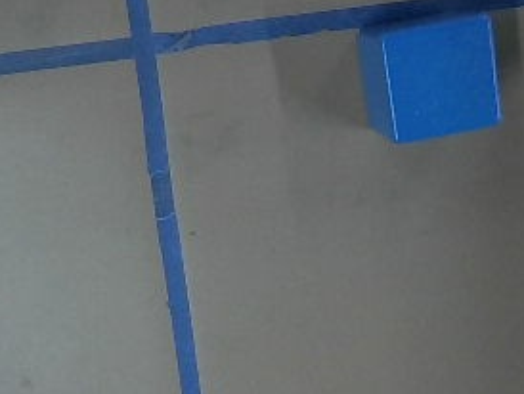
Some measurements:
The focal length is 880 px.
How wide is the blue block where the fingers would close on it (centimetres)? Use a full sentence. A grasp on the blue block requires a jaw opening of about 6.1 cm.
